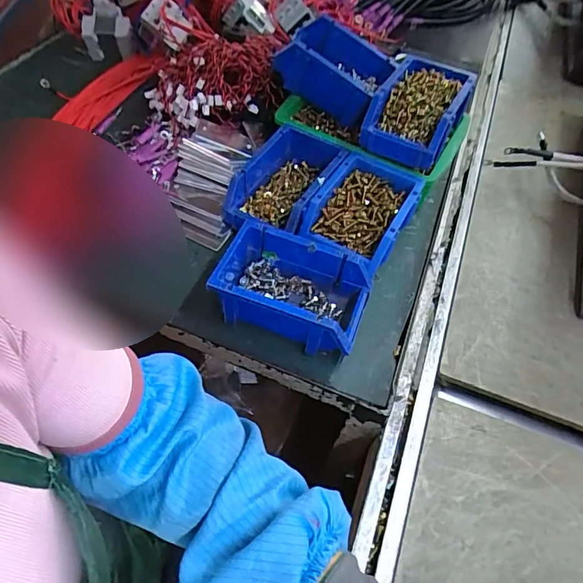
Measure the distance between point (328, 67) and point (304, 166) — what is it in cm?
13.3

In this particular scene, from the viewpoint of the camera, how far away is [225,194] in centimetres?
58.4

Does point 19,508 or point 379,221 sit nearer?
point 19,508

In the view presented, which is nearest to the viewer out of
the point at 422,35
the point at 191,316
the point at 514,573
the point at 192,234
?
the point at 514,573

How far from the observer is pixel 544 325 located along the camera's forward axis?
1.871 feet

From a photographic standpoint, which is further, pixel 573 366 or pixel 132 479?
pixel 573 366

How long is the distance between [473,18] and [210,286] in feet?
3.640

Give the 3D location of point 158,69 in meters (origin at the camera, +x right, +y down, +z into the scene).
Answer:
(-0.204, -0.342, 0.681)

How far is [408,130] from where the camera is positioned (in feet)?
1.930

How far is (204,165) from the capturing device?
23.28 inches

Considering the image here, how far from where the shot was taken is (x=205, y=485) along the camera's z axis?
0.314 m

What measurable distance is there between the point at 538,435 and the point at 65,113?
781 millimetres

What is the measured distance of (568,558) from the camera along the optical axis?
415 mm

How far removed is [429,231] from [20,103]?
660mm

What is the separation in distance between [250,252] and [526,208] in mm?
464

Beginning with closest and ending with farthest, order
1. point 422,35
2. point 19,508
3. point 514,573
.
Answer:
point 19,508 → point 514,573 → point 422,35

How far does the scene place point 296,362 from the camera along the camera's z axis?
1.597 ft

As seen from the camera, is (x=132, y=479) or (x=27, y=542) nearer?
(x=27, y=542)

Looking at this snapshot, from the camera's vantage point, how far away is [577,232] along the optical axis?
666 millimetres

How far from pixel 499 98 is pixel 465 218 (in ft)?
1.377

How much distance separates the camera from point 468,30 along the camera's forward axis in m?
1.084

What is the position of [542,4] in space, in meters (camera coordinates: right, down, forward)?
(0.633, -0.723, 1.115)

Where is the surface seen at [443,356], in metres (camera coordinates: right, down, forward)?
(0.184, 0.078, 0.535)
